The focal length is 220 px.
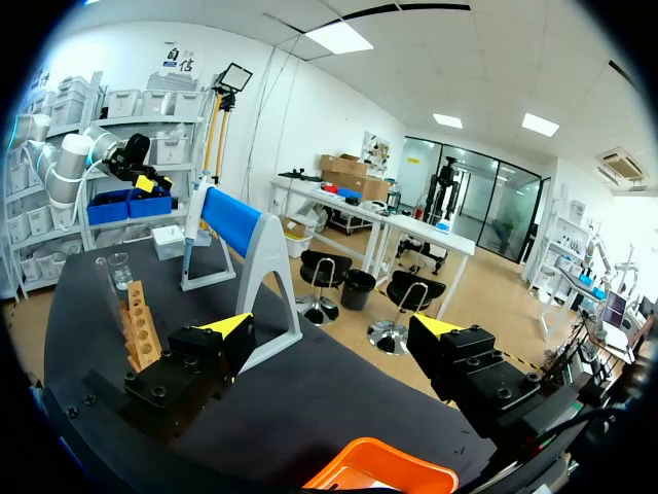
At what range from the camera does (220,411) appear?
220mm

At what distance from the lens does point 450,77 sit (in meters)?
1.93

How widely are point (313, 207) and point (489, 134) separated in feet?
13.23

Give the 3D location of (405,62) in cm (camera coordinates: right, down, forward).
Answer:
(92.2, -226.6, 195.8)

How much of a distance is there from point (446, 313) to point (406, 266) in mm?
1024

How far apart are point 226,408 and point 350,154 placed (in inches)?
166.70

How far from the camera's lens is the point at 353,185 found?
325.9 centimetres

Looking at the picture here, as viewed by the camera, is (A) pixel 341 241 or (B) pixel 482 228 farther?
(B) pixel 482 228

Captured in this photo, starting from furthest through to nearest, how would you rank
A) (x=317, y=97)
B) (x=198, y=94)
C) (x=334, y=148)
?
(x=334, y=148), (x=317, y=97), (x=198, y=94)

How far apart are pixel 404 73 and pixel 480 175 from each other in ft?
11.40

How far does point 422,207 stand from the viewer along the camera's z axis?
531.8 centimetres

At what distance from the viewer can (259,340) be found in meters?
0.39

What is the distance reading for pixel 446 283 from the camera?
8.095 feet

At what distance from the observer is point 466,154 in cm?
452.7

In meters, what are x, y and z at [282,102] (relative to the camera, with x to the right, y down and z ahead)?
(-0.697, -1.877, 2.476)

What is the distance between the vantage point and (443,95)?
254.9cm

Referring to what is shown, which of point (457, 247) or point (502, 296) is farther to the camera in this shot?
point (502, 296)
